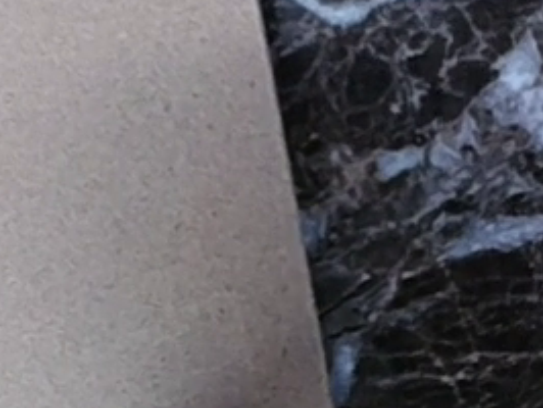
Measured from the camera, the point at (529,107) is 10 centimetres away.
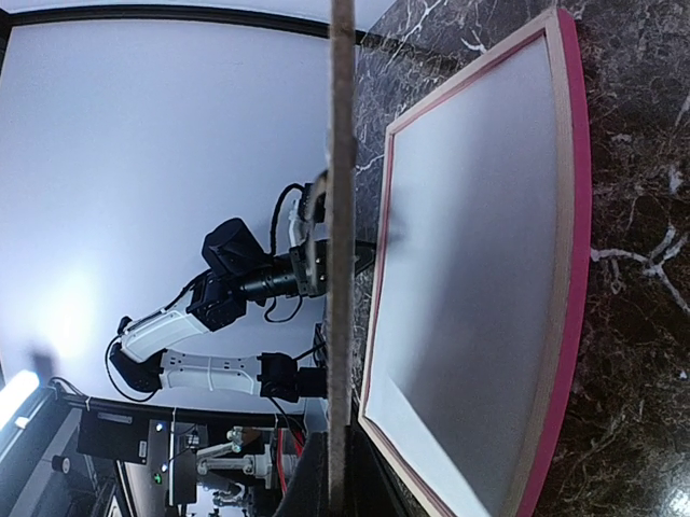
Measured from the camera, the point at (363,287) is 60 centimetres away.
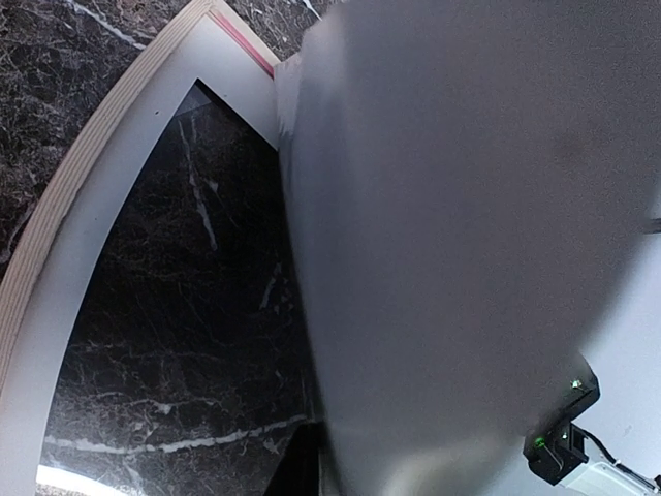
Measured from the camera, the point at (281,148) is 27 centimetres away.
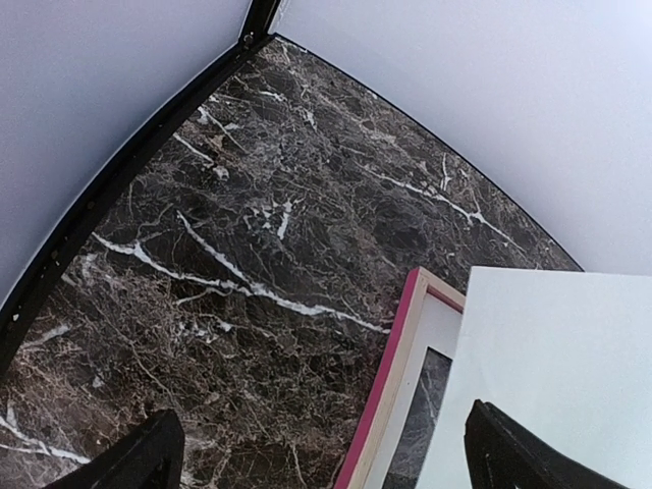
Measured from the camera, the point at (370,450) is 24 centimetres away.
